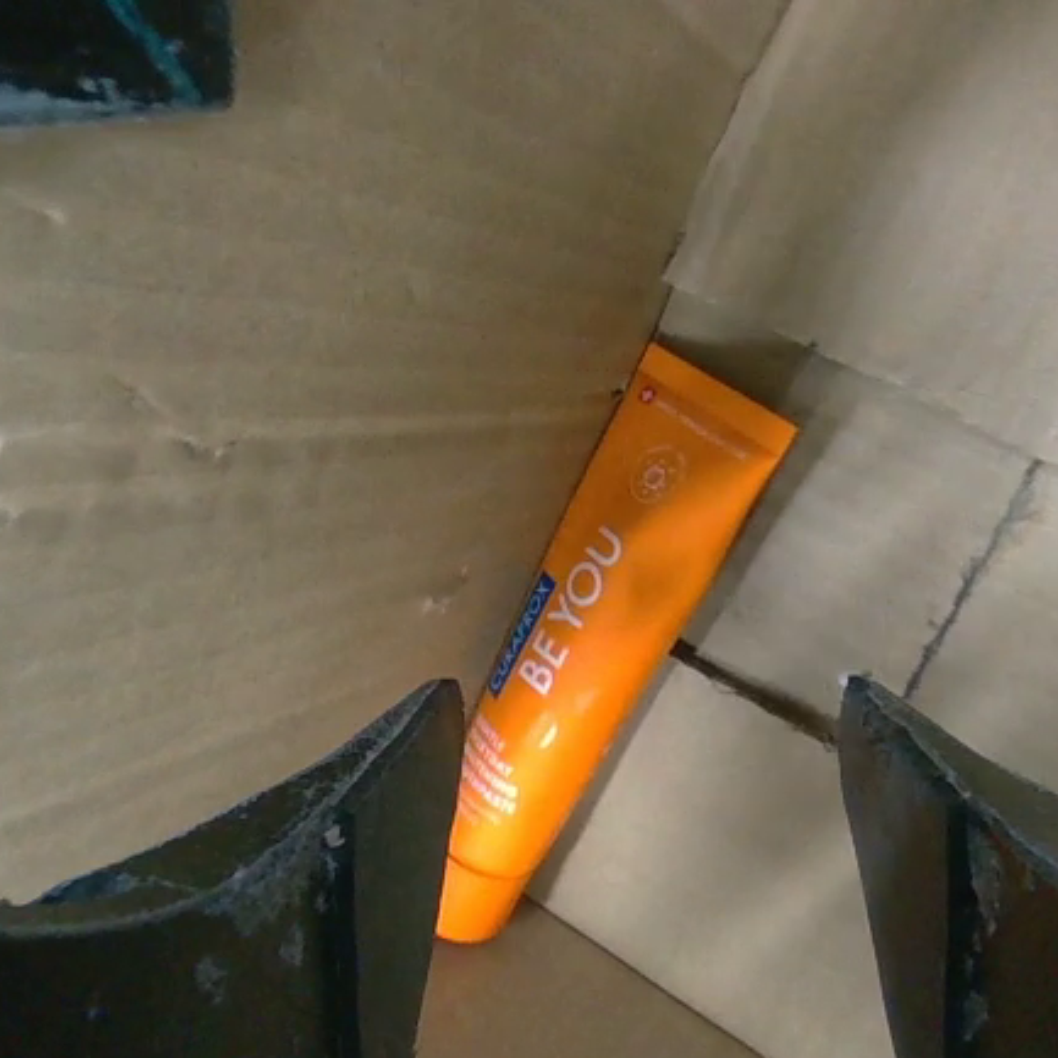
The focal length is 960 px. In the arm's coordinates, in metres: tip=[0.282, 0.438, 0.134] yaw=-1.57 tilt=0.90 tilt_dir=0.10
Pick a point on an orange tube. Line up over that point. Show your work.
Orange tube: at (685, 458)
Going straight down, the gripper lands at: (693, 666)
Offset right in the picture ≈ 0.001 m
Offset up in the picture ≈ 0.047 m
Picture right, in the arm's axes = (cos(yaw), sin(yaw)) = (cos(-1.57), sin(-1.57)) = (0.001, -1.000)
Picture up, in the arm's axes = (-sin(yaw), cos(yaw)) = (1.000, 0.001)
Move = offset right * picture right + offset up * picture up = 0.001 * (0.001, -1.000) + 0.047 * (1.000, 0.001) = (0.047, -0.001) m
New position = tip + move = (0.282, 0.438) + (0.047, -0.001) = (0.329, 0.437) m
Length of the move = sqrt(0.047^2 + (-0.001)^2) = 0.047 m
Lined up already (within 0.02 m)? 0.047 >= 0.02, so no
